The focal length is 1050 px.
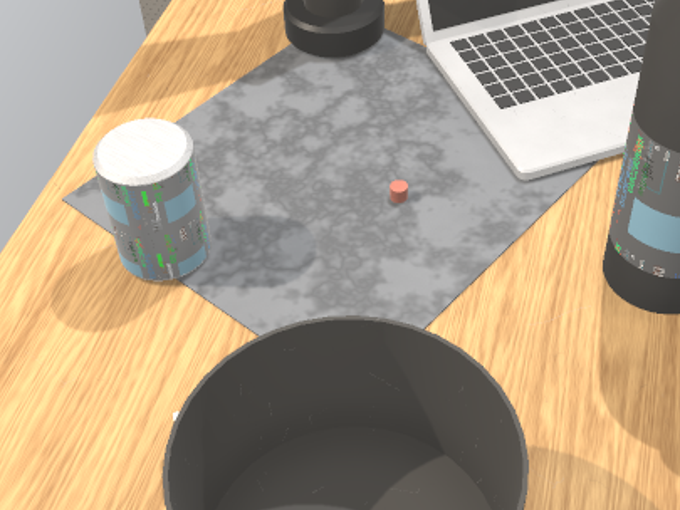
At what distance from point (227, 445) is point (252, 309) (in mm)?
155

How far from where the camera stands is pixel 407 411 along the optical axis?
27.50 inches

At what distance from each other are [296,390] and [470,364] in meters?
0.126

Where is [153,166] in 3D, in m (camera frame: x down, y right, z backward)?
(-0.063, -0.134, -0.756)

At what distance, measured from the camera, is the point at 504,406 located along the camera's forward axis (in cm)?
60.1

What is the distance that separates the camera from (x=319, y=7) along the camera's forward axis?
1004mm

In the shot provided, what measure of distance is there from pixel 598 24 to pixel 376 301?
0.405m

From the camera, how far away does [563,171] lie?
2.936 feet

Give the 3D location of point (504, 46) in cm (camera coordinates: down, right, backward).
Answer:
(-20.0, 15.7, -100.1)

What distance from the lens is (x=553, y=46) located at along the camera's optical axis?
998 millimetres

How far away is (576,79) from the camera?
0.961 meters

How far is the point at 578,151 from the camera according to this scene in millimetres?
894

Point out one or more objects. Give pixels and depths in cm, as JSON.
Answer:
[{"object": "can", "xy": [153, 198], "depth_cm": 76.1}]

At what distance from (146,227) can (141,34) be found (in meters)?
1.008

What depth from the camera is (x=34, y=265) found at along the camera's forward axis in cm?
84.8
